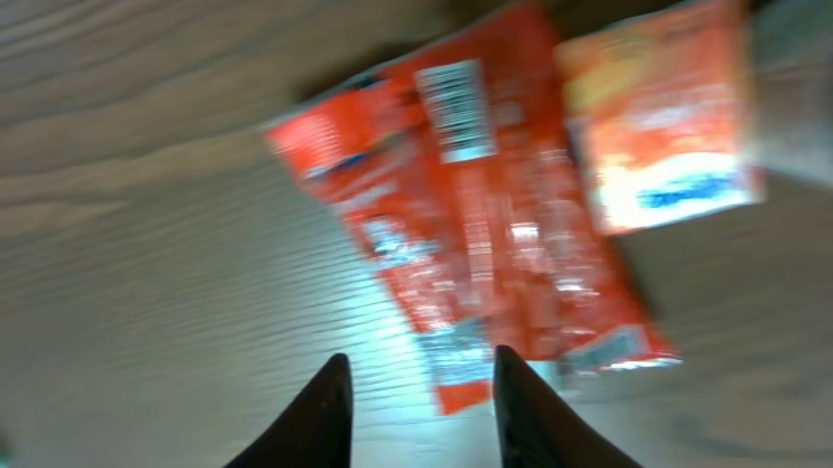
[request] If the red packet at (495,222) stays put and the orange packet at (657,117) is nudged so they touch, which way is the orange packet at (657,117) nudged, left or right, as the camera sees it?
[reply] left
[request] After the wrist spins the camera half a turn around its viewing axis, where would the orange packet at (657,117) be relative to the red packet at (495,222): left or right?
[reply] left
